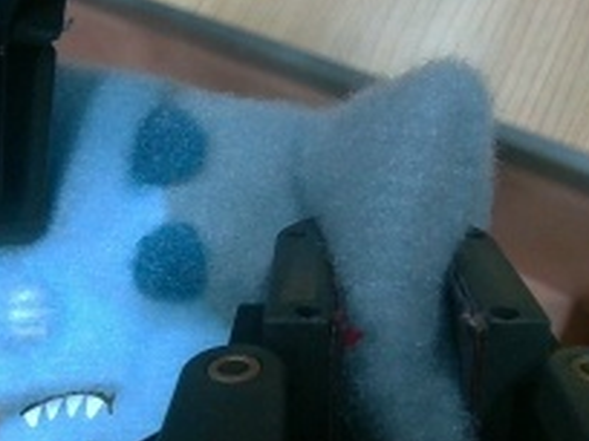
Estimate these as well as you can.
How far are the spot at pixel x=232, y=430 and the spot at pixel x=371, y=185 from each other? I need it in inches. Tell me briefly. -> Somewhere around 1.7 inches.
Which one is closer up, the spot at pixel x=232, y=430 or the spot at pixel x=431, y=292? Answer in a sentence. -> The spot at pixel x=232, y=430 is nearer the lens.
Which is the more distant of the spot at pixel x=209, y=171 and the spot at pixel x=295, y=381? Answer in a sentence. -> The spot at pixel x=209, y=171, it's more distant.
Please report the distance between the lens and the spot at pixel x=371, y=185. I need it in inches. Tell me briefly. -> About 3.6 inches from the camera.
Where along the depth axis is the spot at pixel x=168, y=188, counting from the camera? I need it in inches. Tell me briefly. -> Somewhere near 4.0 inches.
Give me the direct distance from the spot at pixel x=157, y=211 to the spot at pixel x=295, y=381. I need it in inches. Answer in a sentence. -> The distance is about 1.6 inches.
I want to know how far the spot at pixel x=157, y=211 is from the camera. I need it in inches. Answer in a sentence. -> I'd say 4.0 inches.
Measure the straight-line distance from the spot at pixel x=431, y=292 to the spot at pixel x=168, y=188. I need it in inches. Answer in a sentence. -> My estimate is 1.8 inches.
